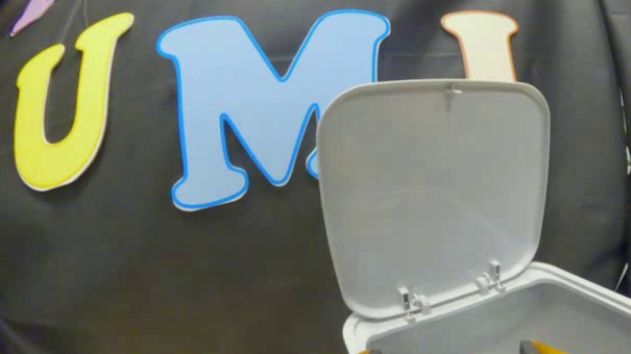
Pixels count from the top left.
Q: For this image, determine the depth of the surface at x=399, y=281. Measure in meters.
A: 0.265
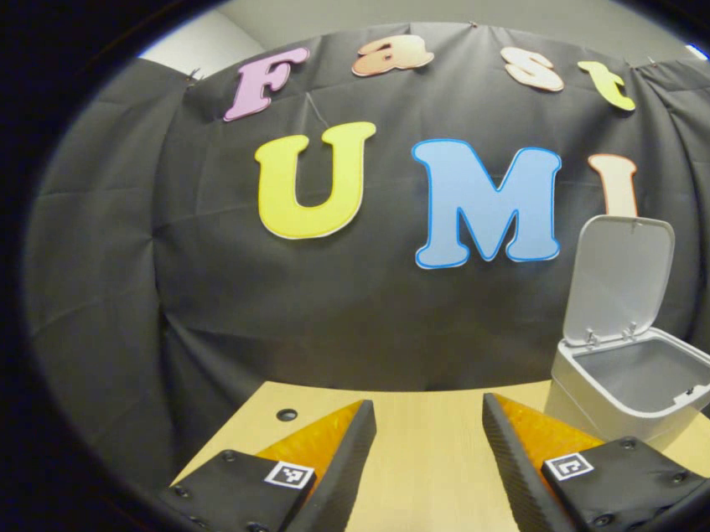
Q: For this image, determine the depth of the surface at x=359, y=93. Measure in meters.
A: 0.594
